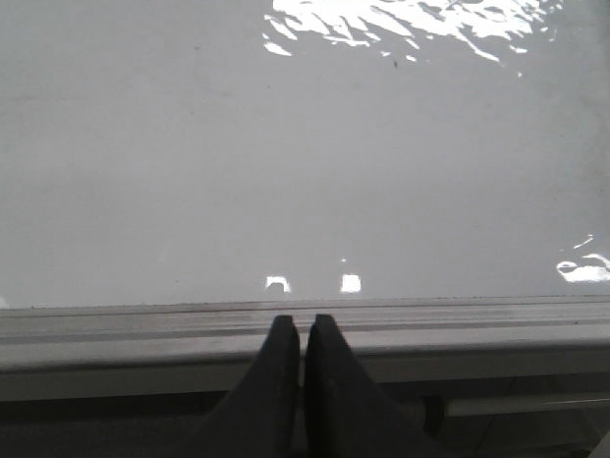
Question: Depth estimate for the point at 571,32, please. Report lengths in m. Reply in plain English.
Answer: The point at 571,32 has a depth from the camera of 0.205 meters.

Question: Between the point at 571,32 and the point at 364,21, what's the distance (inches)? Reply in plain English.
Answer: The estimated distance from the point at 364,21 to the point at 571,32 is 3.5 inches.

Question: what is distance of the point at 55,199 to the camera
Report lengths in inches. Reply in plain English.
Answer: The z-distance from the camera to the point at 55,199 is 6.8 inches.

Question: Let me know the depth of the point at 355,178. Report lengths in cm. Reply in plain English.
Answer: The z-distance from the camera to the point at 355,178 is 18.8 centimeters.

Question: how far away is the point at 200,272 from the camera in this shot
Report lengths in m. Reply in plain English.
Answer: From where the picture was taken, the point at 200,272 is about 0.178 meters away.

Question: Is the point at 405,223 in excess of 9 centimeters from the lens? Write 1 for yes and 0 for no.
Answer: 1

